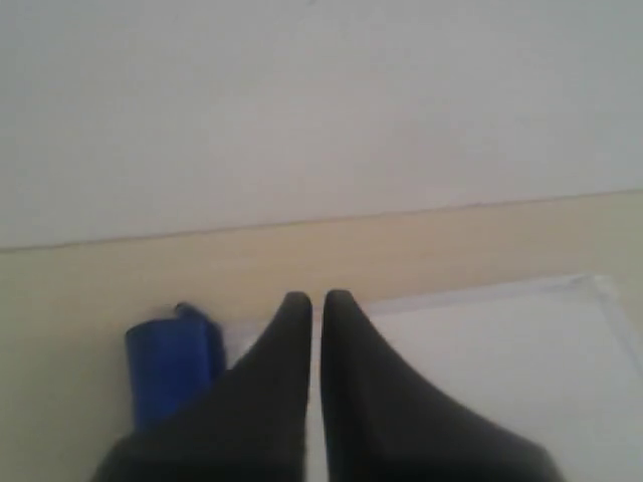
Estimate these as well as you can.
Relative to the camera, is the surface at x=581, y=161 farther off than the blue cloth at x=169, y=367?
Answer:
Yep
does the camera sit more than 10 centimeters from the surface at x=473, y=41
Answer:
Yep
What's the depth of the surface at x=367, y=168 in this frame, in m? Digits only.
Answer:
0.473
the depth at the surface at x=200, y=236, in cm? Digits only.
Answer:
52.8
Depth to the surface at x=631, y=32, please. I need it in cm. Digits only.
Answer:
38.0
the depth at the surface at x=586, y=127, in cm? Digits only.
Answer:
48.6
